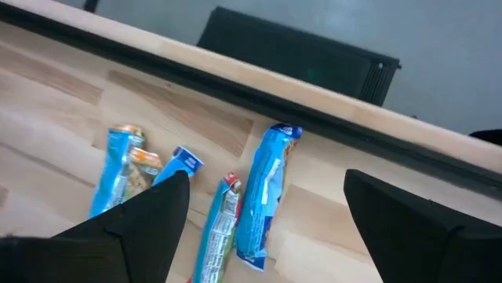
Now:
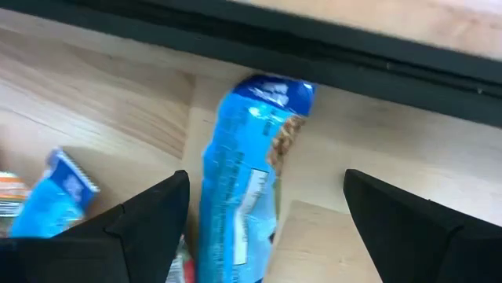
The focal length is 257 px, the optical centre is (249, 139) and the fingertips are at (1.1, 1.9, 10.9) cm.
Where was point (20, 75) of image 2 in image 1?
[169, 108]
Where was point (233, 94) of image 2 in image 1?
[270, 129]
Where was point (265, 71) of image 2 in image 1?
[284, 122]
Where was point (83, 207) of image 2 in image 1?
[194, 171]
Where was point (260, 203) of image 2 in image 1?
[275, 177]
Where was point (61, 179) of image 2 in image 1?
[183, 158]
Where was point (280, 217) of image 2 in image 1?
[283, 190]
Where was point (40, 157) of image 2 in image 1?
[170, 150]
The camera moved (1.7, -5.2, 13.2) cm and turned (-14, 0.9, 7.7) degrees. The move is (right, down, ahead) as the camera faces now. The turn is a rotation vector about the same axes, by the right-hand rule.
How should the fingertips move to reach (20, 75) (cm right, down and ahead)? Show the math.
Match in image 1: (169, 108)
Lens distortion: small
With the camera's turn undone = (169, 108) rotated by (14, -0.9, -7.7) degrees = (152, 53)
Shift in x = 152 - 20 = 132 px
Pixels from centre = 152 - 249 = -97 px
Depth = (focal length * move right - pixels from centre * move ahead) / shift = (257 * 1.7 - (-97) * 13.2) / 132 = (436.9 - (-1280.4)) / 132 = 1717.3 / 132 = 13.0 cm
Right of the camera ≈ -11.8 cm
Down from the camera ≈ -3.3 cm
Offset = (right, down, depth) - fingertips = (-11.8, -3.3, 13.0) - (1.1, 1.9, 10.9) = (-12.9, -5.2, 2.1) cm
Would closing now pinch that exact spot? no
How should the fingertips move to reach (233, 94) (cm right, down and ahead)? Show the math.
Match in image 1: (270, 129)
Lens distortion: small
With the camera's turn undone = (270, 129) rotated by (14, -0.9, -7.7) degrees = (261, 62)
Shift in y = 62 - 94 = -32 px
Pixels from centre = 62 - 139 = -77 px
Depth = (focal length * move down - pixels from centre * move ahead) / shift = (257 * (-5.2) - (-77) * 13.2) / (-32) = (-1336.4 - (-1016.4)) / (-32) = -320 / (-32) = 10.0 cm
Right of the camera = (x - centre x) * depth / focal length = (233 - 249) * 10.0 / 257 = -0.6 cm
Down from the camera = (y - centre y) * depth / focal length = (94 - 139) * 10.0 / 257 = -1.8 cm
Offset = (right, down, depth) - fingertips = (-0.6, -1.8, 10.0) - (1.1, 1.9, 10.9) = (-1.7, -3.7, -0.9) cm
Would closing now pinch that exact spot? no
